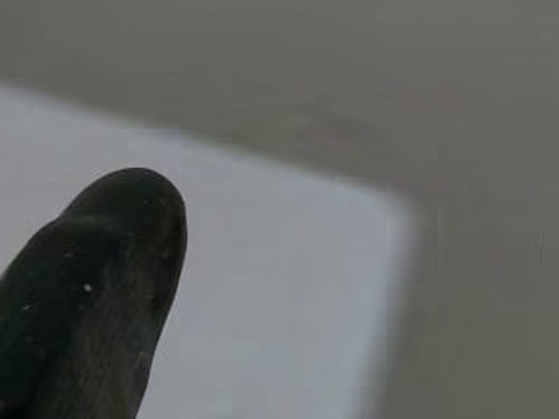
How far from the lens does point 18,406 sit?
0.060 meters

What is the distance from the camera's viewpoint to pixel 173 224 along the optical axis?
9.7cm

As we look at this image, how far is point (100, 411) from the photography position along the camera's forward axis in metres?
0.074

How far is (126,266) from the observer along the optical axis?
79 millimetres

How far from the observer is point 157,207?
0.305 ft

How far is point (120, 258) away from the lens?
0.252 ft

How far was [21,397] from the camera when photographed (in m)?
0.060

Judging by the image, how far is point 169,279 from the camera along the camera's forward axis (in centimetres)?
9.7
